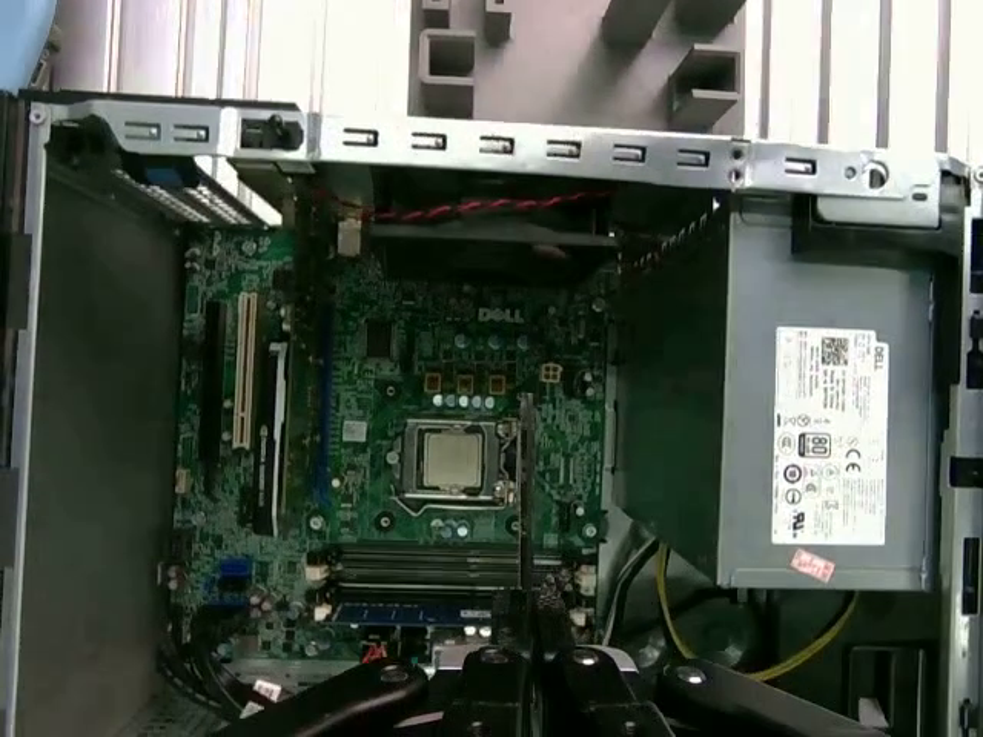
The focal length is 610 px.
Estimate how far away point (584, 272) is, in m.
0.273
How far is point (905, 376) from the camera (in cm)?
22.0
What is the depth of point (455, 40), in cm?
32.8
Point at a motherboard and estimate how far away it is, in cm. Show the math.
Position in the image: (357, 436)
Endpoints: (178, 438), (603, 463)
Apparent span = √((603 - 178)² + (463 - 438)²) = 426 px
Physical span ≈ 24.4 cm
Distance = focal length × physical span / apparent span = 610 × 24.4 / 426 = 34.9 cm
